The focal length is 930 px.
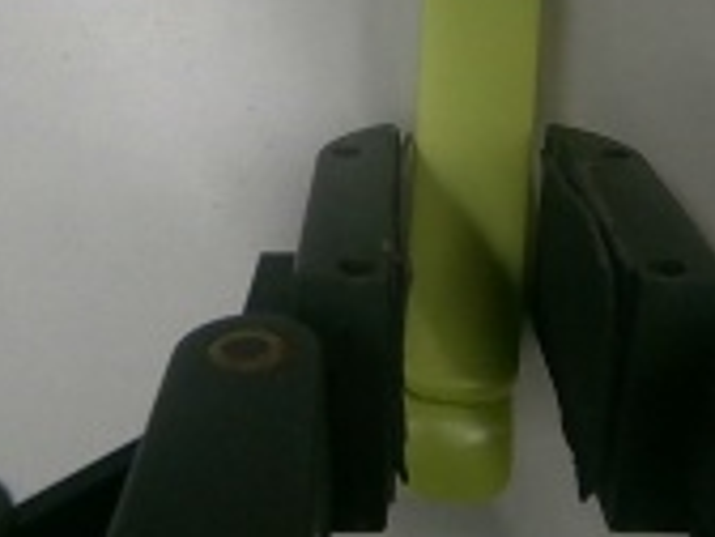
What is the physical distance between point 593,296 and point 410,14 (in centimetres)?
4.7

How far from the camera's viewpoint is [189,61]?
0.111 metres

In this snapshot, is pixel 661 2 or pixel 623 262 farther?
pixel 661 2

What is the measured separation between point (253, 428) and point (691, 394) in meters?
0.035

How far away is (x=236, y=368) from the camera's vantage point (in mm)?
69

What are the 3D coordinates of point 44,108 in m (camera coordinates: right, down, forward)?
(-0.038, -0.019, 0.112)

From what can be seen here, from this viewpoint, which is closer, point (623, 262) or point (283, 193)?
point (623, 262)

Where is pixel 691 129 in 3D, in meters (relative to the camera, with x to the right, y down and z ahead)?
(0.040, -0.016, 0.107)

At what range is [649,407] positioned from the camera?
0.074m

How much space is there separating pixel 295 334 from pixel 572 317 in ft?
0.085

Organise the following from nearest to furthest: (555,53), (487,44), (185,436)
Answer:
1. (185,436)
2. (487,44)
3. (555,53)

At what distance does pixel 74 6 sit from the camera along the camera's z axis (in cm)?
11.1

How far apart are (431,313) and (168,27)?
49 millimetres

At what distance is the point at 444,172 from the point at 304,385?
0.030 metres

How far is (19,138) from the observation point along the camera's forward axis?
0.112 metres

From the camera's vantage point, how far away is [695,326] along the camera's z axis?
0.072 m

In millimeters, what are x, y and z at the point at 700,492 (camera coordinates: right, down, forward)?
(27, 18, 74)

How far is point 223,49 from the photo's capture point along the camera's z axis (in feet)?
0.362

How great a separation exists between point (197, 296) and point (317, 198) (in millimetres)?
33

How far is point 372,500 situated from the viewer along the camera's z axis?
77mm

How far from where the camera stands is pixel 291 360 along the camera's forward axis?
7.0 cm

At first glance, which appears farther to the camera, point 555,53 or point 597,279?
point 555,53

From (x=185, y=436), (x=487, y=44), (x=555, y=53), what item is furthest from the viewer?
(x=555, y=53)
